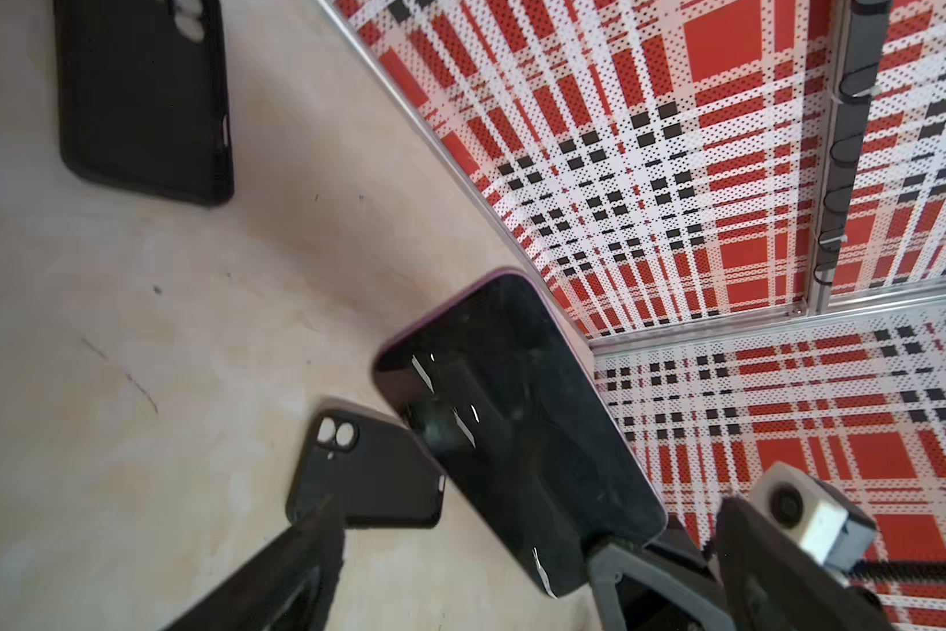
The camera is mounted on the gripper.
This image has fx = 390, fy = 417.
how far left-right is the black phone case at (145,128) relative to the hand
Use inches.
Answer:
Left: 8.6 in.
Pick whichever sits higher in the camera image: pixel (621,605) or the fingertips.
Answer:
The fingertips.
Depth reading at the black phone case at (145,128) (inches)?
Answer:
8.8 in.
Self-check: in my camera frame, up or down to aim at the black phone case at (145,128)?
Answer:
Up.
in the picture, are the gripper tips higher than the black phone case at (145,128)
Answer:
No.
